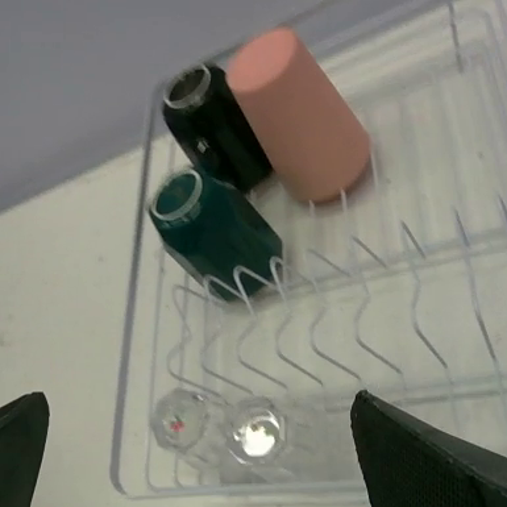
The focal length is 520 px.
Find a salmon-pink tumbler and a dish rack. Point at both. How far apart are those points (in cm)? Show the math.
Salmon-pink tumbler: pixel (316, 145), depth ≈ 42.3 cm
Dish rack: pixel (443, 290), depth ≈ 39.4 cm
Difference in the image plane ≈ 15.0 cm
Depth difference = 42.3 - 39.4 = 2.9 cm
Distance = √(difference in the image plane² + depth difference²) = √(15.0² + 2.9²) = 15.3 cm
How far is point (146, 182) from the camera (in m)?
0.613
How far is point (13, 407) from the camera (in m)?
0.123
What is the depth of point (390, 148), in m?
0.462
